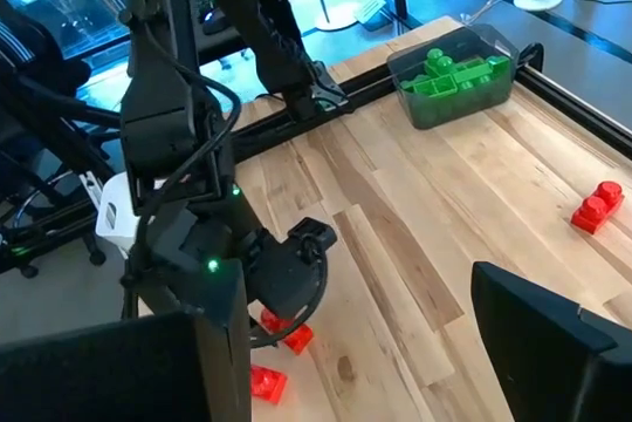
The width of the red block @ x=599, y=206 is 1.5 inches.
By my estimate, the red block @ x=599, y=206 is 17.9 inches from the camera.
At its longest, the red block @ x=599, y=206 measures roughly 2.7 inches.
